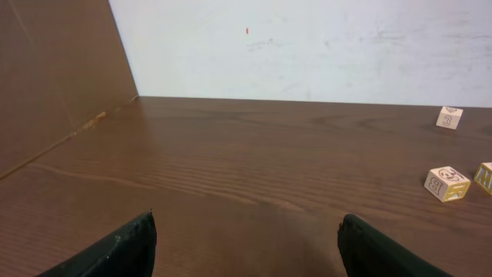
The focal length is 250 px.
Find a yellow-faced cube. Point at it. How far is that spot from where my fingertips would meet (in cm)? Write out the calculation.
Where the fingertips would meet: pixel (244, 227), depth ≈ 9.5 cm
Yellow-faced cube: pixel (447, 184), depth ≈ 29.7 cm
Ahead = object depth − fingertip depth = 29.7 − 9.5 = 20.2 cm
Right of the fingertips ≈ 24.1 cm
Down from the fingertips ≈ 2.1 cm
Total distance = √(ahead² + right² + down²) = √(20.2² + 24.1² + 2.1²) = 31.5 cm
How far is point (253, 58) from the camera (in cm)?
59.3
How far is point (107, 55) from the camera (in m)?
0.639
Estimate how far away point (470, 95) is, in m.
0.500
